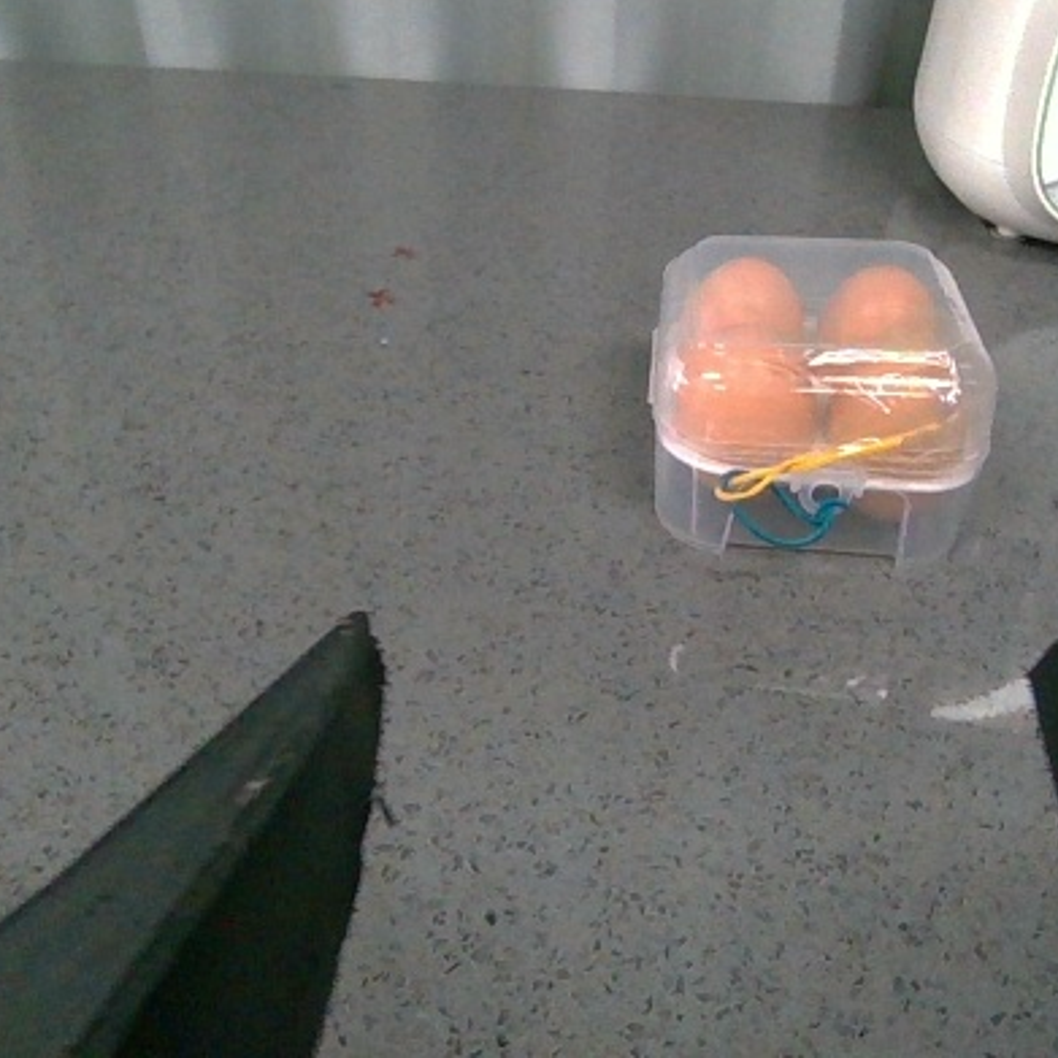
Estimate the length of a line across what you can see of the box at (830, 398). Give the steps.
Actual size ≈ 9.9 cm
Edge pixels: (649, 392), (993, 405)
Size in the image = sqrt((993 - 649)^2 + (405 - 392)^2) = 344 px
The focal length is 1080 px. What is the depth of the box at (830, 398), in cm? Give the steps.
Depth = focal length * actual size / size in the image = 1080 * 9.9 / 344 = 31.1 cm
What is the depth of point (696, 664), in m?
0.287
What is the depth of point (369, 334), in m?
0.438
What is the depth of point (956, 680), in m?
0.287
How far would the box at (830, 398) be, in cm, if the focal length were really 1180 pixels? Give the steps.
Depth = focal length * actual size / size in the image = 1180 * 9.9 / 344 = 34.0 cm
